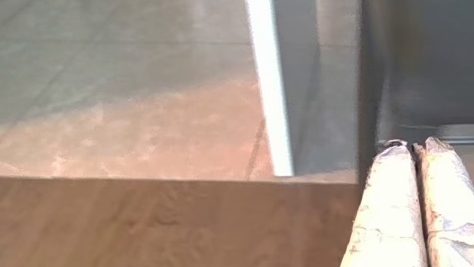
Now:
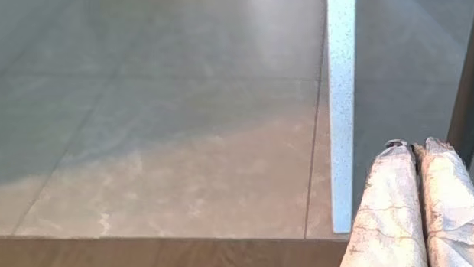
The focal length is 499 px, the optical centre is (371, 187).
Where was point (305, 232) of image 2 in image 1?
[248, 175]
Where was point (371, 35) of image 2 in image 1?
[342, 5]
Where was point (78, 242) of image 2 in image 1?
[30, 181]
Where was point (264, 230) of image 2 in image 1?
[209, 173]
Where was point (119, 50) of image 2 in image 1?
[98, 19]
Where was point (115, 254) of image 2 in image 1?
[64, 191]
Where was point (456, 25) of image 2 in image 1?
out of view
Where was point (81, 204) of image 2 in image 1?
[39, 149]
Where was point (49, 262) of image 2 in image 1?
[0, 197]
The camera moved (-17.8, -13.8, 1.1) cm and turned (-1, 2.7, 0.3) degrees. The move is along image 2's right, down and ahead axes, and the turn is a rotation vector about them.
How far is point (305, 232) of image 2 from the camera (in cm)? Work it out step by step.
Match in image 1: (248, 175)
Lens distortion: small
Corrected for the turn = (248, 175) rotated by (1, -2.7, -0.3) degrees = (223, 167)
Parallax in x = 223 - 305 = -82 px
Pixels from centre = 223 - 371 = -148 px
Depth = (focal length * move right - pixels from centre * move ahead) / parallax = (499 * (-17.8) - (-148) * 1.1) / (-82) = (-8882.2 - (-162.8)) / (-82) = -8719.4 / (-82) = 106.3 cm
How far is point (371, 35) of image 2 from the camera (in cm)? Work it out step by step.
Match in image 1: (342, 5)
Lens distortion: small
Corrected for the turn = (342, 5) rotated by (1, -2.7, -0.3) degrees = (317, -5)
Parallax in x = 317 - 371 = -54 px
Pixels from centre = 317 - 371 = -54 px
Depth = (focal length * move right - pixels from centre * move ahead) / parallax = (499 * (-17.8) - (-54) * 1.1) / (-54) = (-8882.2 - (-59.4)) / (-54) = -8822.8 / (-54) = 163.4 cm
